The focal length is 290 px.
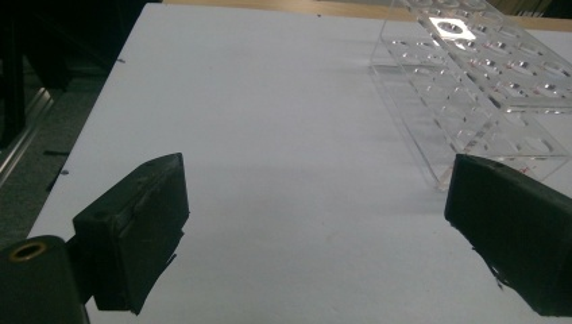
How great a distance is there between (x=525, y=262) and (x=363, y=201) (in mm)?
112

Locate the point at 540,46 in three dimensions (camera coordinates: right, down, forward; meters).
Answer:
(0.175, -0.079, 0.200)

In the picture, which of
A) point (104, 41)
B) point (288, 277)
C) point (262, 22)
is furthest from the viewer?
point (104, 41)

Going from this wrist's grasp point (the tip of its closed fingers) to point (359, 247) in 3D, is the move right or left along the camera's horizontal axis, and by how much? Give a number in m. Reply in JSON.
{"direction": "right", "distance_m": 0.031}

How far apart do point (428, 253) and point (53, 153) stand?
1.205 metres

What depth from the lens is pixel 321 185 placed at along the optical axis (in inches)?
7.39

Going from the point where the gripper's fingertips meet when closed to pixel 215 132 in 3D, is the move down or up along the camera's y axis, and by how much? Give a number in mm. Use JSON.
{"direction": "up", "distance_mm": 23}

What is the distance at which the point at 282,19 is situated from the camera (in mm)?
343

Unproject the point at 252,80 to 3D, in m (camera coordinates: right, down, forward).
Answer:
(-0.029, -0.071, 0.255)

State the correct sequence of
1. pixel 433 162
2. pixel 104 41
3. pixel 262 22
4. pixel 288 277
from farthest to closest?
pixel 104 41 > pixel 262 22 > pixel 433 162 > pixel 288 277

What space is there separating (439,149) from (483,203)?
154 mm

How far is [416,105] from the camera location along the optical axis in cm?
25.8

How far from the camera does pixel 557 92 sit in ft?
0.541

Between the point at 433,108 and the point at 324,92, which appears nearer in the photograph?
the point at 433,108

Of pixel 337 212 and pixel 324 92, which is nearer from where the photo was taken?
pixel 337 212

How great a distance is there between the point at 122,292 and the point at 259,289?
0.295ft

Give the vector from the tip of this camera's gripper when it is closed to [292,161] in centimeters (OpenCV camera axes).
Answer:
(-0.6, -0.3, 8.6)

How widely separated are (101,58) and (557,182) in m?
1.352

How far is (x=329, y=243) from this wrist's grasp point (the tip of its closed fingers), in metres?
0.068

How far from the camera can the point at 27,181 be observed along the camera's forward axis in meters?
0.911

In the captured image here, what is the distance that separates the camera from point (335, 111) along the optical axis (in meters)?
0.240

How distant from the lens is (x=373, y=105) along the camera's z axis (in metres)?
0.251

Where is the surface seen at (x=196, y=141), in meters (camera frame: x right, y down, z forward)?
(-0.061, -0.014, 0.200)

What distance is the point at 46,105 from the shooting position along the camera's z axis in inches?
43.83

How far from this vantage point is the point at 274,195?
0.179 metres

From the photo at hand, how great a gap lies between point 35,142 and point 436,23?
4.159 feet

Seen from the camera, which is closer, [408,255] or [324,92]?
[408,255]
